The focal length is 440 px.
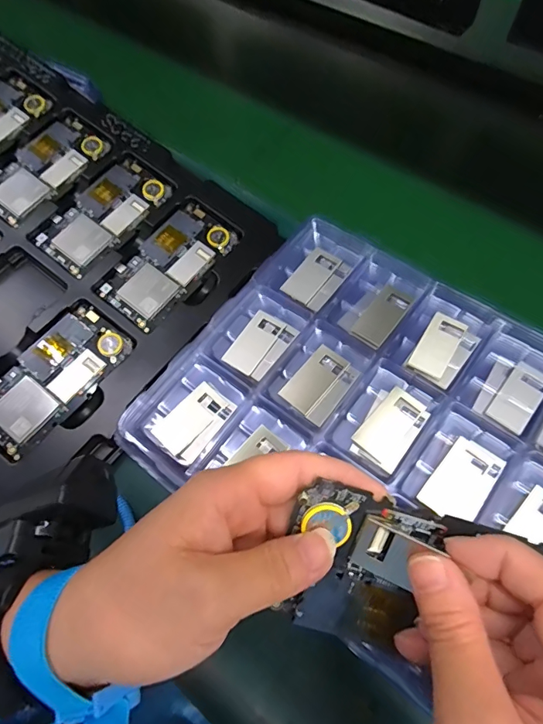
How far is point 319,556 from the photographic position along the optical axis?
16.9cm

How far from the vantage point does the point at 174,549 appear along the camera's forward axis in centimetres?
15.4

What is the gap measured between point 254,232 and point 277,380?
18.8 centimetres

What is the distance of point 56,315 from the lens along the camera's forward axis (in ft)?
1.230

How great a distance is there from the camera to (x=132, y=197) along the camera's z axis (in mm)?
424

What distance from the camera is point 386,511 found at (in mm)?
176

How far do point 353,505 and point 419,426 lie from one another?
9.5 cm

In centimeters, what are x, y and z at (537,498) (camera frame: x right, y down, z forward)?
(14.2, 7.3, 23.4)

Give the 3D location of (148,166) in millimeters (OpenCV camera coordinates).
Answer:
(-123, -194, 434)

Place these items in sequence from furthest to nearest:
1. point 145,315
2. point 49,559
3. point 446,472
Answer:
point 145,315, point 446,472, point 49,559

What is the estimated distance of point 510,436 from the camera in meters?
0.248

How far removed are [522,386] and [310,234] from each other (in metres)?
0.170

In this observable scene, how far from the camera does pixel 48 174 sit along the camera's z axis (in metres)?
0.426

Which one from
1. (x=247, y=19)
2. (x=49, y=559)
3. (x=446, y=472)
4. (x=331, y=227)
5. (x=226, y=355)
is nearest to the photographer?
(x=49, y=559)

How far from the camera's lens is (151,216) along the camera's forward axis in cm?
41.8

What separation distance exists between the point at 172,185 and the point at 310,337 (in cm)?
24.6

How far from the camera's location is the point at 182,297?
394 millimetres

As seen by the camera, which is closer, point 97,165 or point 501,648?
point 501,648

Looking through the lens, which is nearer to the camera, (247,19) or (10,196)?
(10,196)

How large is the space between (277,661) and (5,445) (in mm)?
253

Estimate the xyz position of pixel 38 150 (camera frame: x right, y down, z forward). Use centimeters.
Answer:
(-23.1, -21.0, 43.3)

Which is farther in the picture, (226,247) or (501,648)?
(226,247)
